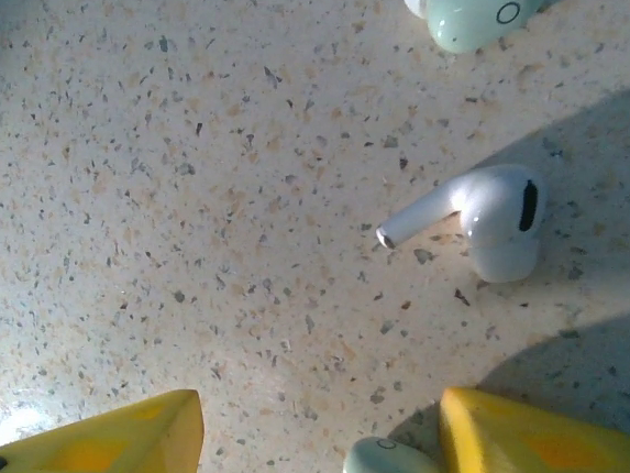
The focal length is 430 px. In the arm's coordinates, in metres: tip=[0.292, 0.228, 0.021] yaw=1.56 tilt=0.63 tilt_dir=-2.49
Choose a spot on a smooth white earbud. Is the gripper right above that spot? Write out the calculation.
Smooth white earbud: at (494, 219)
Going straight down, the gripper lands at: (340, 396)
Error right in the picture: about 0.036 m
Error up in the picture: about 0.039 m
Picture right, in the arm's axes = (cos(yaw), sin(yaw)) = (cos(1.56), sin(1.56)) = (0.011, 1.000)
Picture up, in the arm's axes = (-sin(yaw), cos(yaw)) = (-1.000, 0.011)
Move = error right * picture right + error up * picture up = 0.036 * (0.011, 1.000) + 0.039 * (-1.000, 0.011) = (-0.039, 0.036) m
Goal = tip + move = (0.292, 0.228) + (-0.039, 0.036) = (0.253, 0.264) m
Distance to move = sqrt((-0.039)^2 + 0.036^2) = 0.053 m
Lined up (within 0.02 m)? 0.053 >= 0.02, so no
